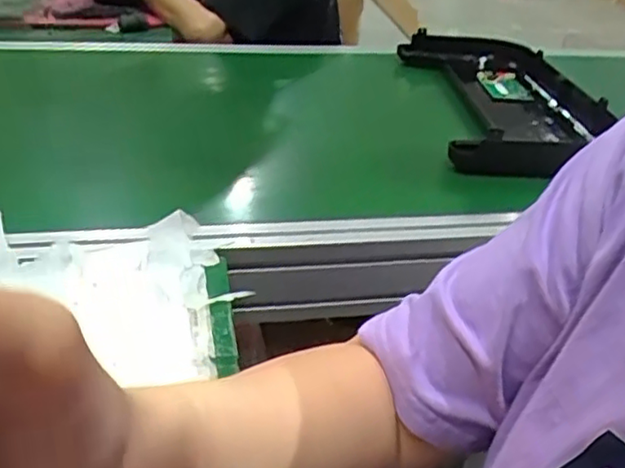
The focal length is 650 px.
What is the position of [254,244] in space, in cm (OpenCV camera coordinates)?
(-4.8, 0.9, 53.8)

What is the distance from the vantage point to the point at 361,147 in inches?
38.42

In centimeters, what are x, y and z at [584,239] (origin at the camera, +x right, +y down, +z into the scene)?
(10.8, 0.2, 25.5)

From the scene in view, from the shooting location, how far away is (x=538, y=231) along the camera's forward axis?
0.917ft

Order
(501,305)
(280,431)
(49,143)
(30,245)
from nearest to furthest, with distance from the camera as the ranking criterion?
(280,431) < (501,305) < (30,245) < (49,143)

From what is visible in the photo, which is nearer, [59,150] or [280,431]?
[280,431]

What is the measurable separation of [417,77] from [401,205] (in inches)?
7.93

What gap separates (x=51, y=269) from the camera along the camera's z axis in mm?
479

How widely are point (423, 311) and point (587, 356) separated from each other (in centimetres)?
8.9

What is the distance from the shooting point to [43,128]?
0.691 m

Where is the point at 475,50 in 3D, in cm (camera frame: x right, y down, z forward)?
(25.7, -28.9, 102.1)

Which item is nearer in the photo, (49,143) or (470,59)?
(49,143)

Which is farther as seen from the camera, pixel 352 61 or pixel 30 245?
pixel 352 61

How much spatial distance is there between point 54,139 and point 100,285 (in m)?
0.318

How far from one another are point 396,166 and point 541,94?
0.243 m

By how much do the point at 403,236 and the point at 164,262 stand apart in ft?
0.675

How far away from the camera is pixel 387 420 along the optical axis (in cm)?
31.9

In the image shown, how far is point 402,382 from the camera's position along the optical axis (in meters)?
0.315

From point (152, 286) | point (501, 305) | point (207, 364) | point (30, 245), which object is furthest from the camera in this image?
point (30, 245)

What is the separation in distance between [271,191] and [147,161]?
0.612ft

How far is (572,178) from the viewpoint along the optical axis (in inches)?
10.89

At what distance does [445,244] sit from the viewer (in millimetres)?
572

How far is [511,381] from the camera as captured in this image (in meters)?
0.291
